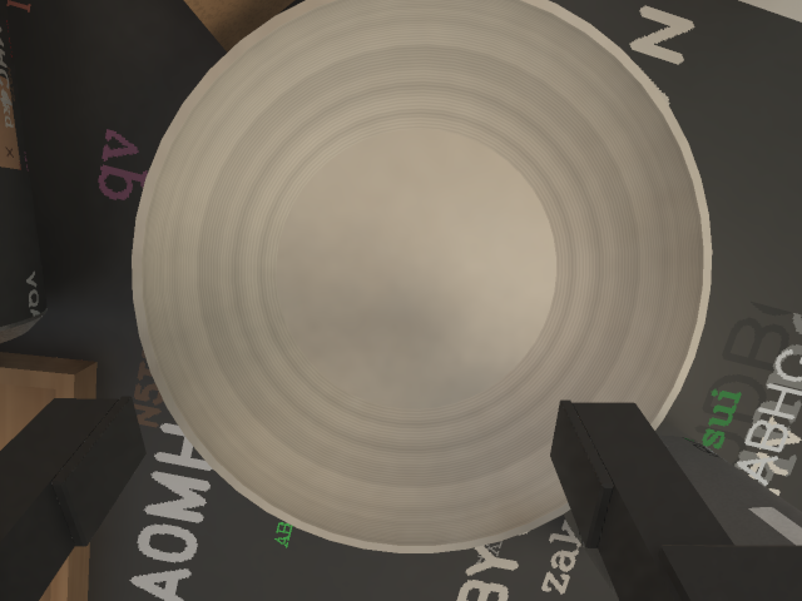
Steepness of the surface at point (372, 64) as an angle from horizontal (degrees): 46
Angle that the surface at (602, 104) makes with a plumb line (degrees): 31
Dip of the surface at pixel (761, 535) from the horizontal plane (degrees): 90
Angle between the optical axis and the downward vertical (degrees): 11
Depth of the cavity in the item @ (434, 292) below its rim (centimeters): 3.4
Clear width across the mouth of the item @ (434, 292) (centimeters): 14.5
